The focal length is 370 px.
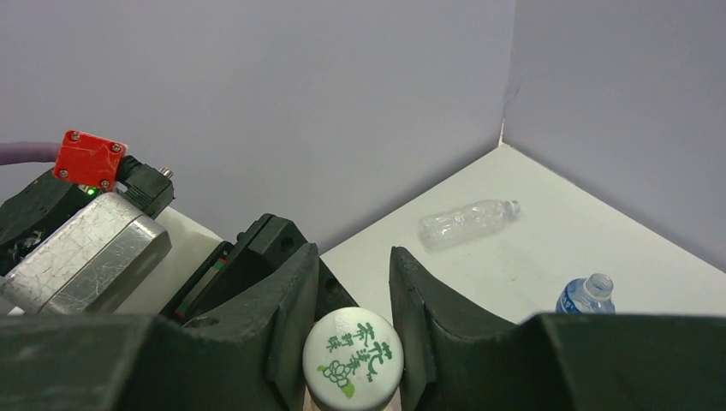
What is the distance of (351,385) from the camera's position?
0.10 m

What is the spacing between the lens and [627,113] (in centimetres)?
64.7

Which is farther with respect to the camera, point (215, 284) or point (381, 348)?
point (215, 284)

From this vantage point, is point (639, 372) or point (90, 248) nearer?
point (639, 372)

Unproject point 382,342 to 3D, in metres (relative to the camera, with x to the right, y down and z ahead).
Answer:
(0.006, 0.039, 0.106)

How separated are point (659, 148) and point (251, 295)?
77.3 cm

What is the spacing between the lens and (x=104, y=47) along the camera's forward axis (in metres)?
0.41

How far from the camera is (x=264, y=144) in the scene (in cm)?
58.7

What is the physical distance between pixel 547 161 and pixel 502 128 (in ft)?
0.46

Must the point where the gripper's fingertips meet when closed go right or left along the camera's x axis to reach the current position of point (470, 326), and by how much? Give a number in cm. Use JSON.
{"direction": "right", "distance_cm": 2.4}

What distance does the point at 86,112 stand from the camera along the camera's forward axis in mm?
434

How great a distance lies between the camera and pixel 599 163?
748 millimetres

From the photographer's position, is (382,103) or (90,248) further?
(382,103)

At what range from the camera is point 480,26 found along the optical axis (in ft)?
2.29

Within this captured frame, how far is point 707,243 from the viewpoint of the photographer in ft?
2.12

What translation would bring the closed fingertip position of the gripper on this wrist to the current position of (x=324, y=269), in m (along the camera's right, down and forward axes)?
(-0.015, 0.014, 0.038)

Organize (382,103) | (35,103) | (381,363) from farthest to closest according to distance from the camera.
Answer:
(382,103) > (35,103) > (381,363)

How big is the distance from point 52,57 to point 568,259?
2.735 ft

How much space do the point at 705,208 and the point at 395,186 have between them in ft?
1.79

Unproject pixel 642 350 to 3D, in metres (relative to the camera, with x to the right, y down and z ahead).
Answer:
(0.025, 0.013, 0.032)

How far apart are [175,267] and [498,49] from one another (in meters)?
0.79

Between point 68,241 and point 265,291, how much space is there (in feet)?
0.25

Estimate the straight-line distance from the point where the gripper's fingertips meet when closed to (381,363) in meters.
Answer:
0.05

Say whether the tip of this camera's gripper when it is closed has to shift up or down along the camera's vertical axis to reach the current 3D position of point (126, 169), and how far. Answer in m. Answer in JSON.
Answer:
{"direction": "up", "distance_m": 0.031}

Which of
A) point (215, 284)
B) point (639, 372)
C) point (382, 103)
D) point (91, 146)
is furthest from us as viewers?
point (382, 103)

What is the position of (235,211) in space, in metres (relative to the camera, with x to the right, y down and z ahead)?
(-0.211, 0.012, 0.630)

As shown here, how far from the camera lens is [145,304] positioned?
0.15 meters
